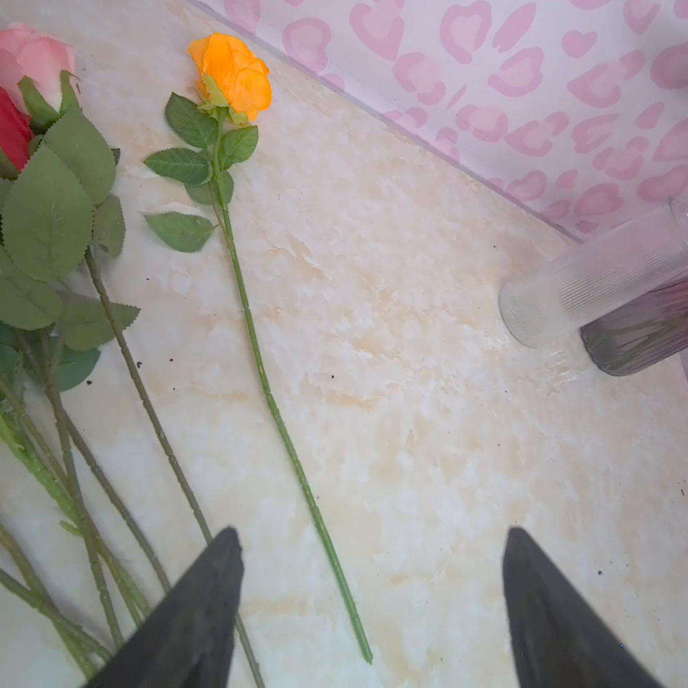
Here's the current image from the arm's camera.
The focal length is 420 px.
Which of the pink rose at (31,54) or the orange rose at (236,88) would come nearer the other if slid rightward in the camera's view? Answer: the pink rose
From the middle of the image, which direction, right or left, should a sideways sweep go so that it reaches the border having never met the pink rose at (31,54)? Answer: right
